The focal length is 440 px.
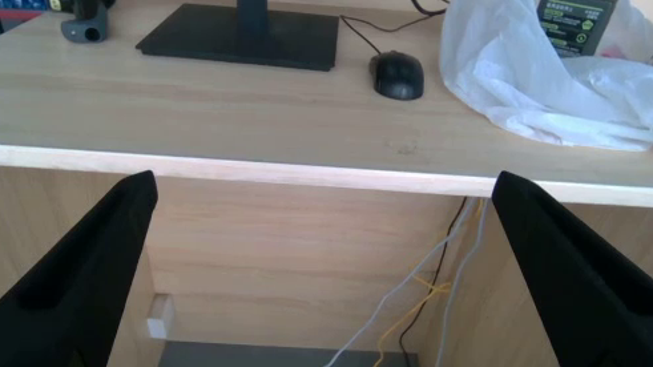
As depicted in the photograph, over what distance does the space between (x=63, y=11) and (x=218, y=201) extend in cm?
46.8

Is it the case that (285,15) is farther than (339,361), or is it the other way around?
(339,361)

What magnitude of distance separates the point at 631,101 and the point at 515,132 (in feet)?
0.28

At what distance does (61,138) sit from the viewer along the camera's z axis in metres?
0.33

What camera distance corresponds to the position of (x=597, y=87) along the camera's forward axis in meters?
0.38

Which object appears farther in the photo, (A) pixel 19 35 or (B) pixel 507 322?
(B) pixel 507 322

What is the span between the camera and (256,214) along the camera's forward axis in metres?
0.97

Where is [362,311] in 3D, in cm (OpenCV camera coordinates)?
(9.4, 34.0, 115.4)

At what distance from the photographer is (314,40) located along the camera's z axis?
1.816 feet

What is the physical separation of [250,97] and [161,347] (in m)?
1.00

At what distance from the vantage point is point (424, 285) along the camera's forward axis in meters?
1.08

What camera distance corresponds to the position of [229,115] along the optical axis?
392 millimetres

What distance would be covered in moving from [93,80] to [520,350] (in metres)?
0.77

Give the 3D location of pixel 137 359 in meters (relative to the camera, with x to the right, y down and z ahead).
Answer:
(-0.461, 0.431, 1.024)

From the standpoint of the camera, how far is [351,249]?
1026 mm

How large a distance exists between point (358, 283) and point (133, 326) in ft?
1.81

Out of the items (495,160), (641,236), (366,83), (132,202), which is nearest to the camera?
(132,202)

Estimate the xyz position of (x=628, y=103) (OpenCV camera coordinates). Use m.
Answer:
(0.236, -0.063, 0.362)

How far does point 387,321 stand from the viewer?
1.16 metres

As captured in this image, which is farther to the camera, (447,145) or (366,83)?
(366,83)

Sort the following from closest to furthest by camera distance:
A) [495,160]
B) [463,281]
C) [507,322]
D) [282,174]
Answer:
[282,174] → [495,160] → [507,322] → [463,281]

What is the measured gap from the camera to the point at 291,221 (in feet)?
3.21

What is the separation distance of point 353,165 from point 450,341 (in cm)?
84.5
